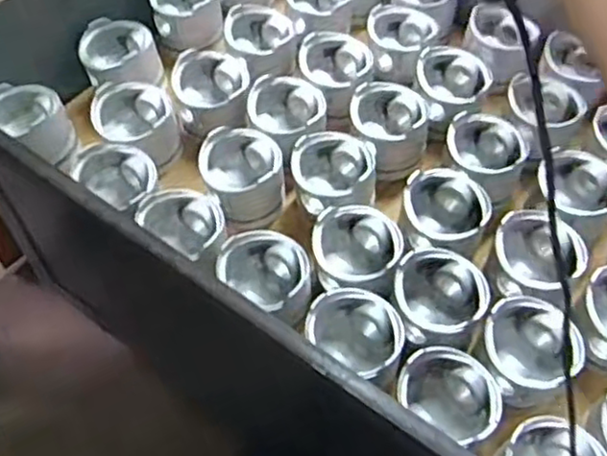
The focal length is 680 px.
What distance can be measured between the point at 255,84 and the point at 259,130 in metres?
0.079

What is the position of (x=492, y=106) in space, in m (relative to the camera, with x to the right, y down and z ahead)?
(0.272, -0.176, 0.974)

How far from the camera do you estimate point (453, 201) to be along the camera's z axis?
0.858 meters

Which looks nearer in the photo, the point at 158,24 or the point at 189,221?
the point at 189,221

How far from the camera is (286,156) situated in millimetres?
879

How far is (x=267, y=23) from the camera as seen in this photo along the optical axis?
3.381ft

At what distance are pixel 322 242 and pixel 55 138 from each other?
391 millimetres

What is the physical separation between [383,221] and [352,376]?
262 mm

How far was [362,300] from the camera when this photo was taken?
748 mm

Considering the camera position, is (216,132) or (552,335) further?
(216,132)

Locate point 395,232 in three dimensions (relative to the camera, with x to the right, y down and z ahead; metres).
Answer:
(0.109, 0.006, 0.806)

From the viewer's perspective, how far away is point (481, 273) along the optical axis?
773 millimetres

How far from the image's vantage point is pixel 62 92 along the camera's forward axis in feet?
3.156

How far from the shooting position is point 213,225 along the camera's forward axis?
0.822 m

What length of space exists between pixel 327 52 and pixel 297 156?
0.233 metres

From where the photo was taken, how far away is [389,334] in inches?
28.99

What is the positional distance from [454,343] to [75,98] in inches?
24.60

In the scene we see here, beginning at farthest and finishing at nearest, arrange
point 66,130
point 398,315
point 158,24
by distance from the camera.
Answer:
point 158,24 > point 66,130 > point 398,315

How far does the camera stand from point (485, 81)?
3.160 feet

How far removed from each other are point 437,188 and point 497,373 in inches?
9.97

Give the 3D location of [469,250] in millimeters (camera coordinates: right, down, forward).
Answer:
(200, 27, 814)

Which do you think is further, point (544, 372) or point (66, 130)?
point (66, 130)

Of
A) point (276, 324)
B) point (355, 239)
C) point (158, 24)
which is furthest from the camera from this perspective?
point (158, 24)
